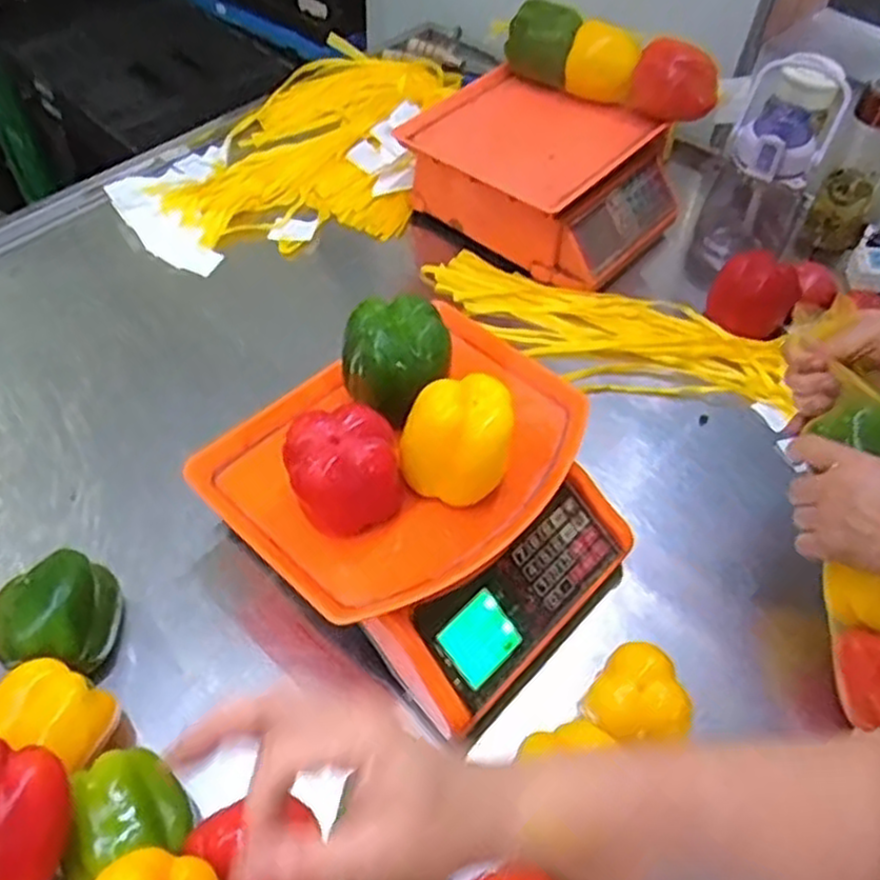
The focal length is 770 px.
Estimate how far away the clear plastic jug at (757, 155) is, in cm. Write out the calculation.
Edge pixels: (764, 66), (713, 279)
Physical size ≈ 27.0 cm
Size in pixels = √((764 − 713)² + (279 − 66)²) = 219 px
Depth = focal length × physical size ÷ size in pixels = 770 × 27.0 ÷ 219 = 94.9 cm
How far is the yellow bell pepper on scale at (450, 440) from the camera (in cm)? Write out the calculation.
Edge pixels: (466, 375), (466, 507)
Physical size ≈ 9.7 cm
Size in pixels = 507 − 375 = 132 px
Depth = focal length × physical size ÷ size in pixels = 770 × 9.7 ÷ 132 = 56.6 cm
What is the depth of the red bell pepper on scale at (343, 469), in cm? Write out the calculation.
Edge pixels: (344, 403), (344, 536)
Physical size ≈ 9.6 cm
Size in pixels = 536 − 403 = 133 px
Depth = focal length × physical size ÷ size in pixels = 770 × 9.6 ÷ 133 = 55.6 cm
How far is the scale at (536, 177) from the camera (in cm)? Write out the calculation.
Edge pixels: (397, 129), (668, 228)
Physical size ≈ 35.5 cm
Size in pixels = √((668 − 397)² + (228 − 129)²) = 289 px
Depth = focal length × physical size ÷ size in pixels = 770 × 35.5 ÷ 289 = 94.6 cm
